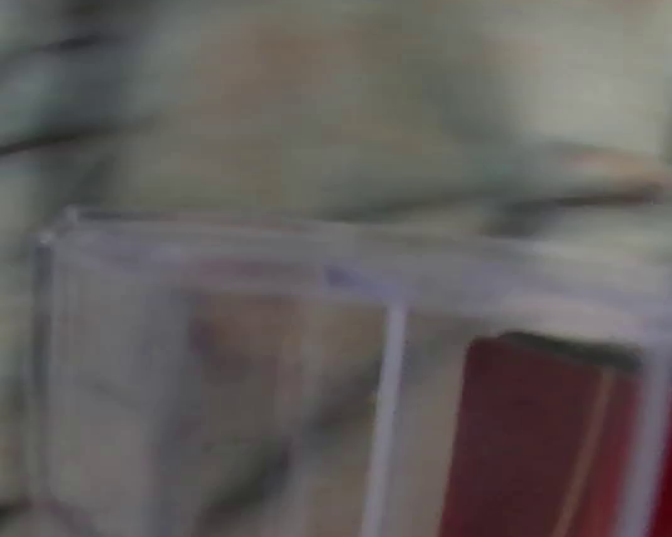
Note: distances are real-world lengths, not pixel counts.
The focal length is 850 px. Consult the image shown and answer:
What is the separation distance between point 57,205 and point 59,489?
0.036 metres

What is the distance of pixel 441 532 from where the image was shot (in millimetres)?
110

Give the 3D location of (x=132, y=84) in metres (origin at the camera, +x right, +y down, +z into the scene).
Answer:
(-0.024, -0.023, 0.098)

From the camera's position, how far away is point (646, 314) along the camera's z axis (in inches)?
4.57

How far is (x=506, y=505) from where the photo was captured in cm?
10.6

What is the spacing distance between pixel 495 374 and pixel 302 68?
0.045 meters

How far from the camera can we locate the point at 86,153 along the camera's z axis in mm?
97

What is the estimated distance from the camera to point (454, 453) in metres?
0.110

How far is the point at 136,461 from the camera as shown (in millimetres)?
100

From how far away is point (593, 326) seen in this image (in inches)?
4.43

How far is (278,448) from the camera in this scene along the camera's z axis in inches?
4.12

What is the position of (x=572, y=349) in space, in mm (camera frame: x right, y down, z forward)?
(31, 9, 106)

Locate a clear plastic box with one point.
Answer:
(258, 454)

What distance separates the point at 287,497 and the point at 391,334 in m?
0.025
